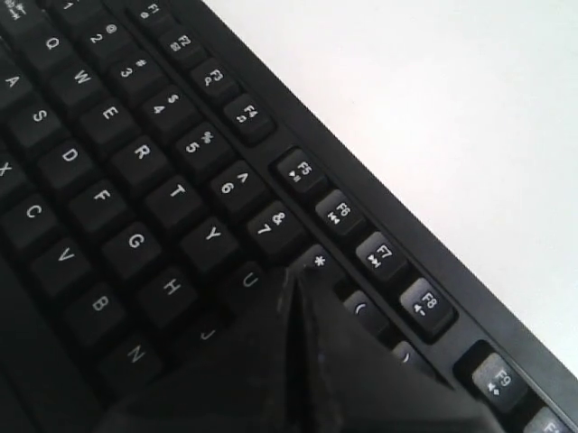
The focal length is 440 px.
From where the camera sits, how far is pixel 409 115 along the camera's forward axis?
183 millimetres

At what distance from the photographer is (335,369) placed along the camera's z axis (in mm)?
67

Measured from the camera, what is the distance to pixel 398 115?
183mm

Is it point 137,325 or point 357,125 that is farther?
point 357,125

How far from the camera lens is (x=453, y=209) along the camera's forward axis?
0.17m

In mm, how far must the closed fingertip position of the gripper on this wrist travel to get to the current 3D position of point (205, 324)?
29

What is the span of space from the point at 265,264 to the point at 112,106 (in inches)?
2.99

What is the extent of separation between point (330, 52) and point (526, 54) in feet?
0.28

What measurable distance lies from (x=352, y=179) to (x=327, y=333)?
0.08 metres

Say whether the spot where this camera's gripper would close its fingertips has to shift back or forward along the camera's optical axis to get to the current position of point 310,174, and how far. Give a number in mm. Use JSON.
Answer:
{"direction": "forward", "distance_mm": 27}

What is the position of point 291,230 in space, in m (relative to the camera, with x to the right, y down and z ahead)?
(0.001, 0.010, 0.140)

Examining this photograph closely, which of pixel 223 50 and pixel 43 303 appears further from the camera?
pixel 223 50

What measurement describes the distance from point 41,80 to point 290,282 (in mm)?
120

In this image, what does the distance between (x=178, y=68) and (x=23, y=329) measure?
0.320 ft

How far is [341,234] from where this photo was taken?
139 millimetres

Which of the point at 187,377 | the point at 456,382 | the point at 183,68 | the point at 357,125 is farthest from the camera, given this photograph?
the point at 357,125

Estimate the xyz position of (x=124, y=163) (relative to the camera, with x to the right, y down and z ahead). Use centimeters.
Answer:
(-5.4, -1.1, 14.7)

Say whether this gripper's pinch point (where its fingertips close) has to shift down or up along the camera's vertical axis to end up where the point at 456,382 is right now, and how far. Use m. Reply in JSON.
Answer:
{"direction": "down", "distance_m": 0.019}

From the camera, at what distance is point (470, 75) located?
0.19 meters

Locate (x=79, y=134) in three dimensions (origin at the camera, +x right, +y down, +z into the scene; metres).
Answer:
(-0.071, -0.021, 0.151)

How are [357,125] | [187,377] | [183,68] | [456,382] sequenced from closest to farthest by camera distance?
[187,377] < [456,382] < [183,68] < [357,125]

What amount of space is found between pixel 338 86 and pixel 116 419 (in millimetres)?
158

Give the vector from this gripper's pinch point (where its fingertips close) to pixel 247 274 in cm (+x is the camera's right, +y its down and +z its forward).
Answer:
(-1.4, -1.0, 1.6)

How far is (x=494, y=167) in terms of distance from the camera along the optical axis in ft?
0.58

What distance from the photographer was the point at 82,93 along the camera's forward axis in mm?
155

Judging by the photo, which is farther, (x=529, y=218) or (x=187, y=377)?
(x=529, y=218)

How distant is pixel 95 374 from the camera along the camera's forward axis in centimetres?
12.7
